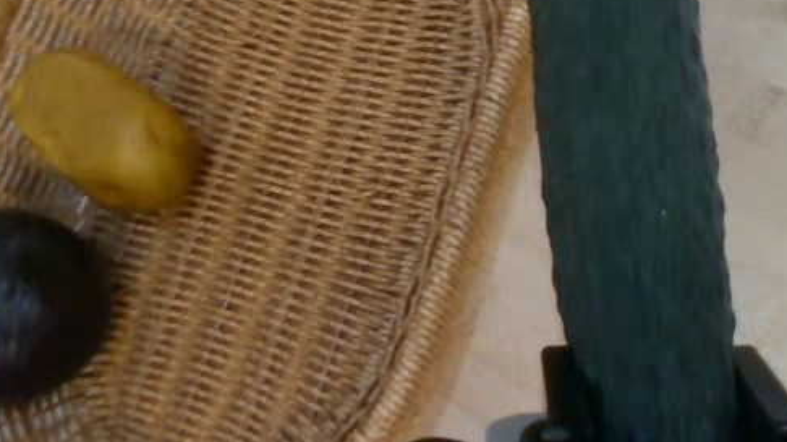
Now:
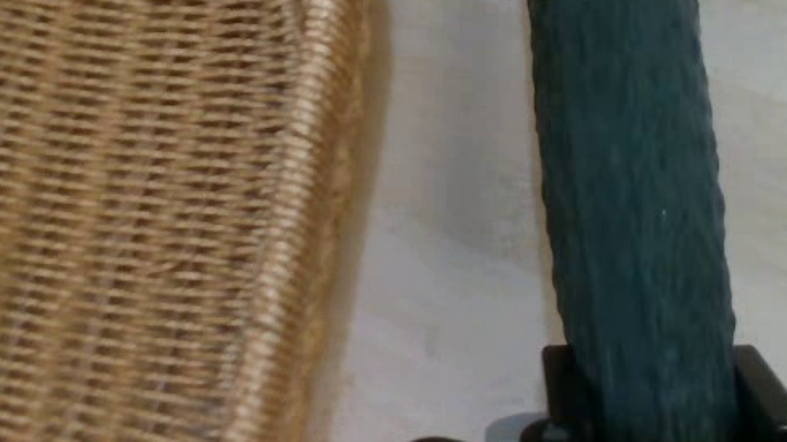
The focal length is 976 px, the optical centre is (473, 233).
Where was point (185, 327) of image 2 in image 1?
[376, 239]
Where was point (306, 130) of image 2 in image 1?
[497, 97]
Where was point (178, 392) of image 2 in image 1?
[368, 285]
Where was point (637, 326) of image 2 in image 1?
moved
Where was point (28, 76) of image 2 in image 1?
[274, 44]
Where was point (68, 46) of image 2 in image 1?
[307, 25]
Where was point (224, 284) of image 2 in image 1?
[408, 210]
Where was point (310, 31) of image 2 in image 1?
[506, 29]
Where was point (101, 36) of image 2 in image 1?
[332, 20]
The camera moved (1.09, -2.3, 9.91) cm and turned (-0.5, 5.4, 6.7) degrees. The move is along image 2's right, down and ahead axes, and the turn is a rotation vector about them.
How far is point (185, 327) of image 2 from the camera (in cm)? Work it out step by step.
In image 1: (376, 239)
Lens distortion: small
Corrected for the turn = (376, 239) rotated by (0.5, -5.4, -6.7) degrees = (283, 247)
Parallax in x = 283 − 185 = 98 px
Pixels from centre = 283 − 473 = -190 px
Depth = (focal length × move right − pixels from centre × move ahead) ÷ parallax = (976 × 1.09 − (-190) × 9.91) ÷ 98 = (1063.84 − (-1882.9)) ÷ 98 = 2946.74 ÷ 98 = 30.1 cm
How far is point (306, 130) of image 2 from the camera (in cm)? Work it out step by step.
In image 1: (497, 97)
Lens distortion: small
Corrected for the turn = (497, 97) rotated by (0.5, -5.4, -6.7) degrees = (388, 91)
Parallax in x = 388 − 306 = 82 px
Pixels from centre = 388 − 473 = -85 px
Depth = (focal length × move right − pixels from centre × move ahead) ÷ parallax = (976 × 1.09 − (-85) × 9.91) ÷ 82 = (1063.84 − (-842.35)) ÷ 82 = 1906.19 ÷ 82 = 23.2 cm
